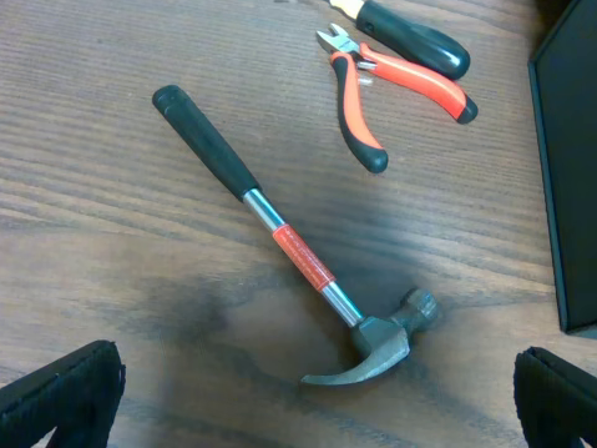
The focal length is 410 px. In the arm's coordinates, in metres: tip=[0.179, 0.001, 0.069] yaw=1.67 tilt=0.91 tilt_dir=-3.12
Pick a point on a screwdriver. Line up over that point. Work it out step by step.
Screwdriver: at (426, 48)
Spot straight below the gripper: (300, 390)
Offset right in the image ≈ 0.069 m
Offset up in the image ≈ 0.190 m
Image right, in the arm's axes = (cos(yaw), sin(yaw)) = (cos(1.67), sin(1.67)) = (-0.099, 0.995)
Image up, in the arm's axes = (-sin(yaw), cos(yaw)) = (-0.995, -0.099)
Move = offset right · image right + offset up · image up = 0.069 · (-0.099, 0.995) + 0.190 · (-0.995, -0.099) = (-0.196, 0.050) m
Target = tip + move = (0.179, 0.001) + (-0.196, 0.050) = (-0.017, 0.051) m
Length of the move = √((-0.196)² + 0.050²) = 0.202 m
Lined up before moving (within 0.02 m)? 0.202 ≥ 0.02, so no
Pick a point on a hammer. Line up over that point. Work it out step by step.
Hammer: at (380, 335)
Spot straight below the gripper: (300, 390)
Offset right in the image ≈ 0.031 m
Offset up in the image ≈ 0.020 m
Image right, in the arm's axes = (cos(yaw), sin(yaw)) = (cos(1.67), sin(1.67)) = (-0.099, 0.995)
Image up, in the arm's axes = (-sin(yaw), cos(yaw)) = (-0.995, -0.099)
Move = offset right · image right + offset up · image up = 0.031 · (-0.099, 0.995) + 0.020 · (-0.995, -0.099) = (-0.023, 0.029) m
Target = tip + move = (0.179, 0.001) + (-0.023, 0.029) = (0.156, 0.030) m
Length of the move = √((-0.023)² + 0.029²) = 0.037 m
Lined up before moving (within 0.02 m)? 0.037 ≥ 0.02, so no
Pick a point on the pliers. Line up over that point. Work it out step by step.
Pliers: at (390, 68)
Spot straight below the gripper: (300, 390)
Offset right in the image ≈ 0.048 m
Offset up in the image ≈ 0.177 m
Image right, in the arm's axes = (cos(yaw), sin(yaw)) = (cos(1.67), sin(1.67)) = (-0.099, 0.995)
Image up, in the arm's axes = (-sin(yaw), cos(yaw)) = (-0.995, -0.099)
Move = offset right · image right + offset up · image up = 0.048 · (-0.099, 0.995) + 0.177 · (-0.995, -0.099) = (-0.181, 0.030) m
Target = tip + move = (0.179, 0.001) + (-0.181, 0.030) = (-0.002, 0.031) m
Length of the move = √((-0.181)² + 0.030²) = 0.183 m
Lined up before moving (within 0.02 m)? 0.183 ≥ 0.02, so no
